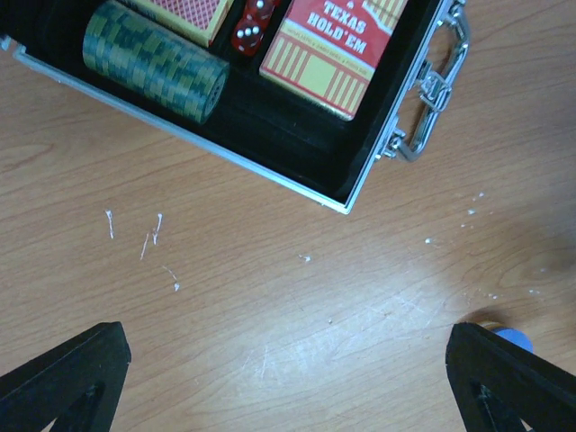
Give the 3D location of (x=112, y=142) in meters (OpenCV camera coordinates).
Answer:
(-0.110, -0.048, 0.224)

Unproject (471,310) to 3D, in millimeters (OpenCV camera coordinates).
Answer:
(148, 74, 277)

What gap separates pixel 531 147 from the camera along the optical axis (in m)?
0.273

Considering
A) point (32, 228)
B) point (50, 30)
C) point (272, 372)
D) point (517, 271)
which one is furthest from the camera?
point (517, 271)

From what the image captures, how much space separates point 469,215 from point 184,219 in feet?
0.694

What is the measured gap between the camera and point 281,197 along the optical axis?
245mm

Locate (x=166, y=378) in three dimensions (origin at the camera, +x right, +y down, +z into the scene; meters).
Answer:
(-0.082, 0.111, 0.242)

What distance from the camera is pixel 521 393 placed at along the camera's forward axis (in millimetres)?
66

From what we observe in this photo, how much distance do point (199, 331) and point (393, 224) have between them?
15.9 cm

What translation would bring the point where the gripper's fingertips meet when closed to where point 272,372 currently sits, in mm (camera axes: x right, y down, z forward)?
(-10, 77, 159)

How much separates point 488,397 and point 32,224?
252 millimetres

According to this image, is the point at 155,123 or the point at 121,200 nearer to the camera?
the point at 155,123

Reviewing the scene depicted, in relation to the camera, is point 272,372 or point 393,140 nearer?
point 393,140

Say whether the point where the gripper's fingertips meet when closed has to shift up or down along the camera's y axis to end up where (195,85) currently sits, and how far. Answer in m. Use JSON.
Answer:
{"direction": "up", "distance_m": 0.106}

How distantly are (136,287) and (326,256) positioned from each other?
132mm

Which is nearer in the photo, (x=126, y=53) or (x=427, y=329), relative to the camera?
(x=126, y=53)

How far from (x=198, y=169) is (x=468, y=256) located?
21.3 cm

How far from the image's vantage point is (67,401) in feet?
0.233

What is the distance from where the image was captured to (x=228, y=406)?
251 mm

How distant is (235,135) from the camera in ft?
0.733

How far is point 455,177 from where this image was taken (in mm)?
265

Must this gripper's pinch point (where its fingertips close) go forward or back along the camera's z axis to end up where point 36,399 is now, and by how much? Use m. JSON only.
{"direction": "back", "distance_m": 0.032}

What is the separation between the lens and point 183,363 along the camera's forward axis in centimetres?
24.3

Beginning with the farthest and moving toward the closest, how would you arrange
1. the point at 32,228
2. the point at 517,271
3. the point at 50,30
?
the point at 517,271 → the point at 32,228 → the point at 50,30

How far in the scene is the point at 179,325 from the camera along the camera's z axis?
241 mm

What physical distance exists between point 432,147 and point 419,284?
0.341 ft

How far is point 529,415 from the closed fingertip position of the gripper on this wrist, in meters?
0.054
